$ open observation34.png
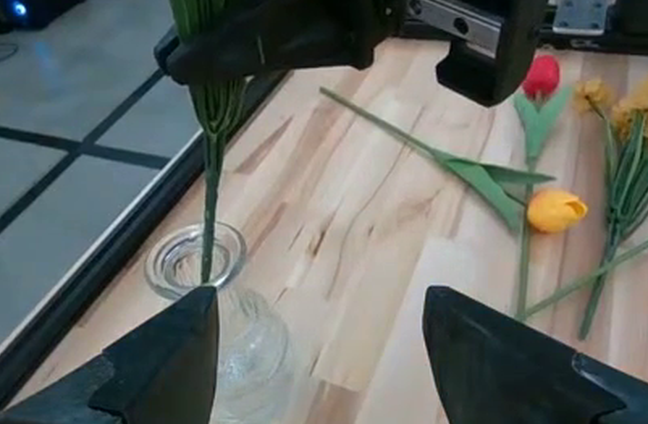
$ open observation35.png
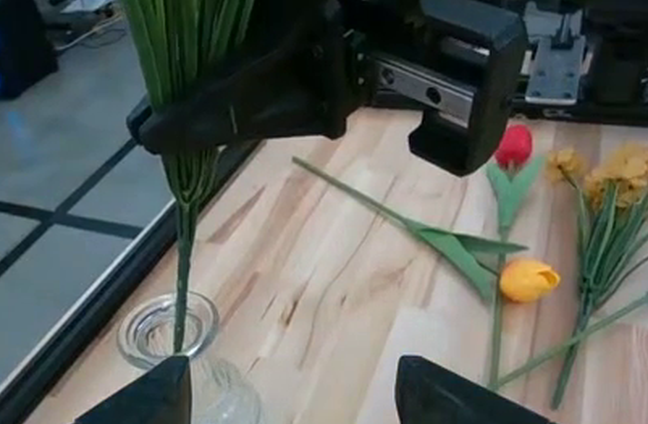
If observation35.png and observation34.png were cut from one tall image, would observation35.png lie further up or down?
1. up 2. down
1
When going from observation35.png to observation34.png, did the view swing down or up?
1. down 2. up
1
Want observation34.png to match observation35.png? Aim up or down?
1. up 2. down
1
